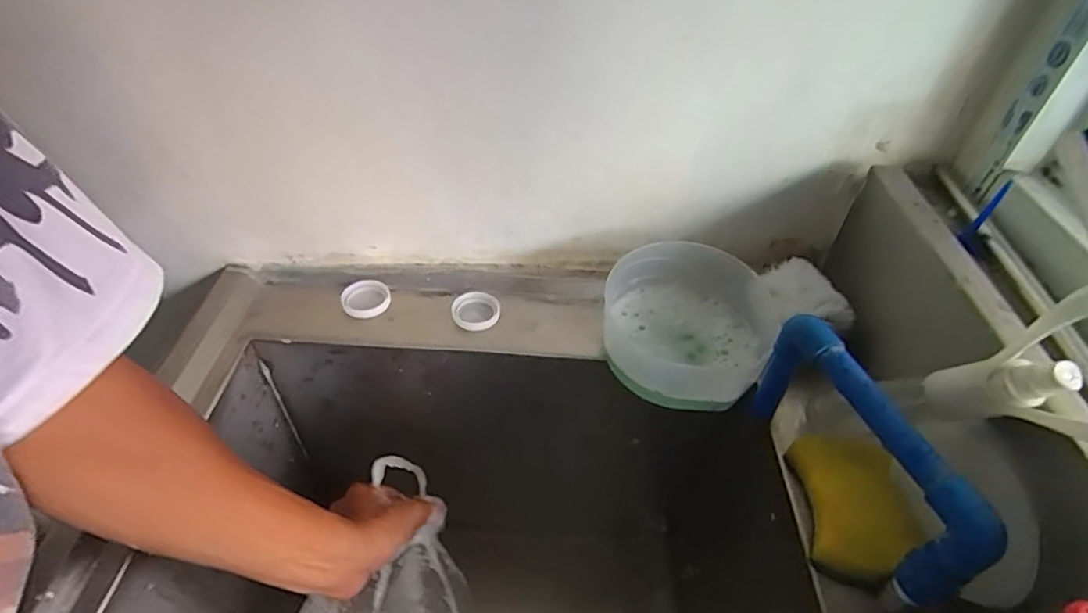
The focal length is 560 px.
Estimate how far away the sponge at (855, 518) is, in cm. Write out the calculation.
Edge pixels: (812, 434), (880, 583)
Real size ≈ 11.9 cm
Size in the image = √((880 - 812)² + (583 - 434)²) = 164 px
Depth = focal length · real size / size in the image = 560 · 11.9 / 164 = 40.6 cm
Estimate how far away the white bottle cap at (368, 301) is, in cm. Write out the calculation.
Edge pixels: (340, 299), (391, 299)
Real size ≈ 5.0 cm
Size in the image = 391 - 340 = 51 px
Depth = focal length · real size / size in the image = 560 · 5.0 / 51 = 54.9 cm
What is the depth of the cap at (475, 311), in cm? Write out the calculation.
Edge pixels: (450, 311), (500, 311)
Real size ≈ 4.8 cm
Size in the image = 500 - 450 = 50 px
Depth = focal length · real size / size in the image = 560 · 4.8 / 50 = 53.8 cm
